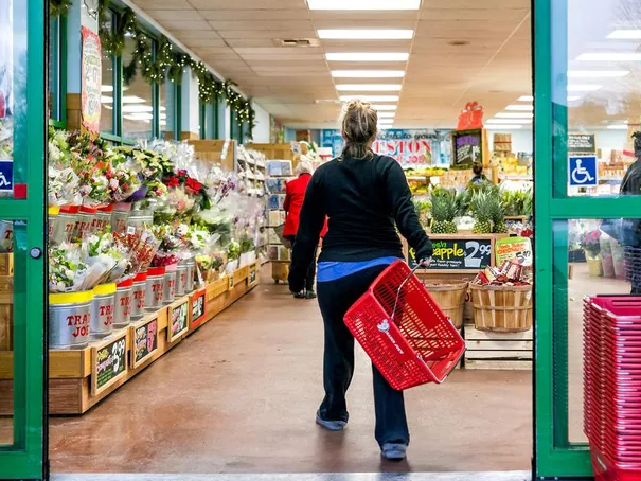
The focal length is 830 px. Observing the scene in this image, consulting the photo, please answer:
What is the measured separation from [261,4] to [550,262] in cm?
622

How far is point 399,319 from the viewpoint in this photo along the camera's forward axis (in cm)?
383

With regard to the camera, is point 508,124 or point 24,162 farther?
point 508,124

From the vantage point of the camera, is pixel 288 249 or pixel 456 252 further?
pixel 288 249

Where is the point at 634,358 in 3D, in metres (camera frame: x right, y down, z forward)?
(1.09, 0.41, 2.91)

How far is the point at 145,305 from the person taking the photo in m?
6.01

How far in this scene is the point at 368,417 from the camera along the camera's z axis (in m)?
4.55

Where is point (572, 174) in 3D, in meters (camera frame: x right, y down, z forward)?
(1.01, -0.26, 3.33)

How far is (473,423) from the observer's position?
437 cm

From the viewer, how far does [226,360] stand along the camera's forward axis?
6050 millimetres

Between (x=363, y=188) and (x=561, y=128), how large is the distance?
2.99 ft

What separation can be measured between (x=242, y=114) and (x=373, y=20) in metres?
6.47

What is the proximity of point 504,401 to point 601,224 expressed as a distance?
1.79m

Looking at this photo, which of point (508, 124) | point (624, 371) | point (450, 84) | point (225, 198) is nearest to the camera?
point (624, 371)

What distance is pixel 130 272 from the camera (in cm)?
551

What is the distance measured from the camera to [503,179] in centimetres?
1280

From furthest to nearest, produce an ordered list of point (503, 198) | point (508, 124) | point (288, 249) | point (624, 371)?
point (508, 124) → point (288, 249) → point (503, 198) → point (624, 371)

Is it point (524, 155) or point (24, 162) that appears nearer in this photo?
point (24, 162)

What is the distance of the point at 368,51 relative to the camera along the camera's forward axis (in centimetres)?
1158

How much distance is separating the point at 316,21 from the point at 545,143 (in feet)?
22.1

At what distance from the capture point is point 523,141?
27.5m

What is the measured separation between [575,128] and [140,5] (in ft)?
21.7

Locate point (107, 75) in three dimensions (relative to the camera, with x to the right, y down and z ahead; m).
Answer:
(-2.18, -1.69, 8.51)
